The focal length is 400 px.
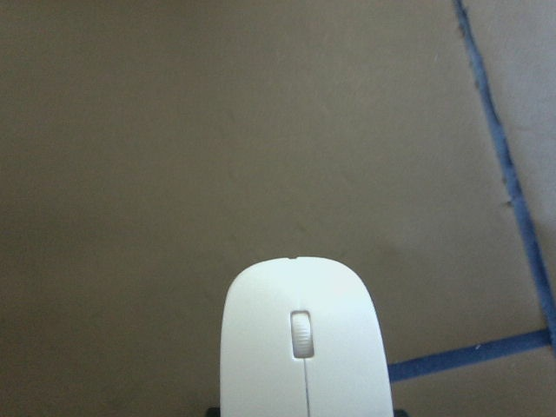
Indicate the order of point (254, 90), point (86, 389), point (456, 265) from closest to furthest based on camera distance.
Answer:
point (86, 389) < point (456, 265) < point (254, 90)

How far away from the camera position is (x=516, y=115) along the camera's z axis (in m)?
0.255

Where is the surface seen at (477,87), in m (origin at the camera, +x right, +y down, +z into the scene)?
(0.127, -0.079, 0.258)

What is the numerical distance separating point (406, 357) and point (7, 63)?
0.954 ft

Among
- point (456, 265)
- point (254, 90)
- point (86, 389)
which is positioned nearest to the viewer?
point (86, 389)

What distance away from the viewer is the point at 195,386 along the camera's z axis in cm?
20.9

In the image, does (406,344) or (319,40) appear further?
(319,40)

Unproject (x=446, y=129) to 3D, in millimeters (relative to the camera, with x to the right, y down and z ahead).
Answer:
(104, -50, 250)

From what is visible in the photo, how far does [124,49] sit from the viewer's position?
252mm

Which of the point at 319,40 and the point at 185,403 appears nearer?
the point at 185,403

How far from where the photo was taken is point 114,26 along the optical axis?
256mm

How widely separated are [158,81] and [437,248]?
19.4 cm

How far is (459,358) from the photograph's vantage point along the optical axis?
0.218m

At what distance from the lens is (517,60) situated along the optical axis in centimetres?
26.4

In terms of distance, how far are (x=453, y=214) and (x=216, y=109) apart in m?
0.154

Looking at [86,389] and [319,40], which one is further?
[319,40]

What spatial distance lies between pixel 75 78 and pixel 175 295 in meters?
0.147

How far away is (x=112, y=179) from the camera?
232 millimetres

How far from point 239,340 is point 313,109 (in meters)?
0.160

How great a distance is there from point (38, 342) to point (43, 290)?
0.027m

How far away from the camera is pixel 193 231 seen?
0.227 m

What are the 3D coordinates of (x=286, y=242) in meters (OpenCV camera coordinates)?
(0.004, 0.018, 0.229)

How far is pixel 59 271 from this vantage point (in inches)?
8.62
